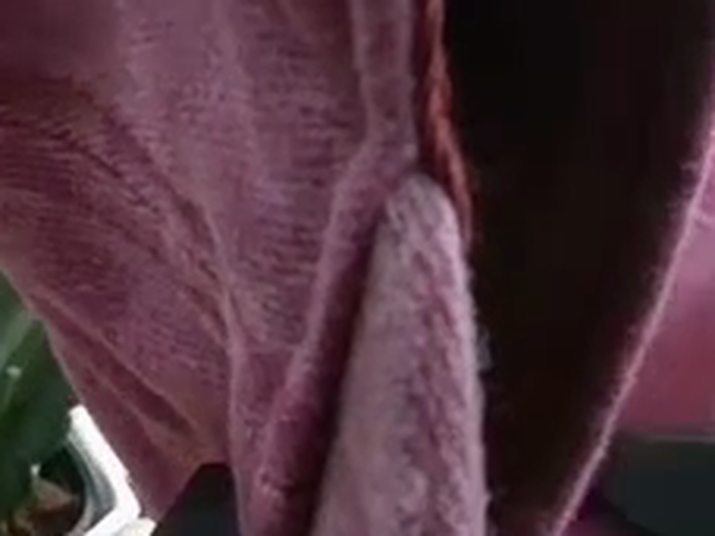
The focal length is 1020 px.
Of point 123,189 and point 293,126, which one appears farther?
point 123,189

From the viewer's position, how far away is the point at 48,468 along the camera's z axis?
375 millimetres

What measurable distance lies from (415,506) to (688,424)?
0.128 meters

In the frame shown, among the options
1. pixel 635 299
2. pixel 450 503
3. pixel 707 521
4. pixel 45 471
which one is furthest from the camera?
pixel 45 471

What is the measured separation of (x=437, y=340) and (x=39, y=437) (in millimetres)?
293

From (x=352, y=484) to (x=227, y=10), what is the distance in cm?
4.0

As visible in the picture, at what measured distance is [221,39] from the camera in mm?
85

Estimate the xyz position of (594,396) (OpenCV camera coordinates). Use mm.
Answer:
(19, 11, 89)

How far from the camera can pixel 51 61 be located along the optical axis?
0.344ft

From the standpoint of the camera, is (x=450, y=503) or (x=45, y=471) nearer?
(x=450, y=503)

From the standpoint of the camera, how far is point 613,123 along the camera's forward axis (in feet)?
0.277

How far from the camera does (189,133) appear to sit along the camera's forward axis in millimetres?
93

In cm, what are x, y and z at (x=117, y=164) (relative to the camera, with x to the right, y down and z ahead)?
(-2.5, -1.1, 10.4)

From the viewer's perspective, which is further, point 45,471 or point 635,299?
point 45,471

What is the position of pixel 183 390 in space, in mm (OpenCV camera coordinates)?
(-19, 13, 106)

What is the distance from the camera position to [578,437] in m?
0.090

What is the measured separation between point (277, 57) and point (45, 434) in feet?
0.923

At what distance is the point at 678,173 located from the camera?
0.279 ft

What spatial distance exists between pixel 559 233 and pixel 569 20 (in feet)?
0.055

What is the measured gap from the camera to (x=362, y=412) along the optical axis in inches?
2.74

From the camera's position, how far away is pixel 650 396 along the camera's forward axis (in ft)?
0.586

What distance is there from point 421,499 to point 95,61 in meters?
0.060

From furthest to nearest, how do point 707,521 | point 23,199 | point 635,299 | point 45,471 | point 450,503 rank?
point 45,471 > point 707,521 > point 23,199 > point 635,299 > point 450,503
